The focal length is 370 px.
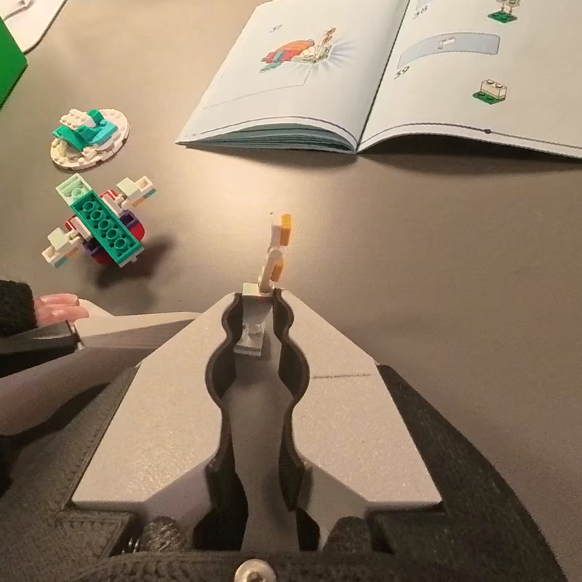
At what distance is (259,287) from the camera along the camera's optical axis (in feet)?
0.478

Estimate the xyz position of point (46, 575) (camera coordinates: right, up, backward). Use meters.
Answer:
(-0.037, -0.043, -0.047)

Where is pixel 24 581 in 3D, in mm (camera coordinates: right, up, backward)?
(-39, -43, -46)

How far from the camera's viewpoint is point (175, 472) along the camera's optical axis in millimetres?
63

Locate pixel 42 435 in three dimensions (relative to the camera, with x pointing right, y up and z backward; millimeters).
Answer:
(-116, -68, -152)

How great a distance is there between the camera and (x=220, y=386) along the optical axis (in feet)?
0.331

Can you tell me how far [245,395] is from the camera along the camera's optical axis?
0.159 metres

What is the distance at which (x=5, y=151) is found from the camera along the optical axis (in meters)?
0.298

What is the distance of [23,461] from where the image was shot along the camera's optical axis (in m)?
0.150

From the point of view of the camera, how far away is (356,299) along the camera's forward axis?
0.585ft

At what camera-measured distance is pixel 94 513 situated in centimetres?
5.6

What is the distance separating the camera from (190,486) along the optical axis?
63mm
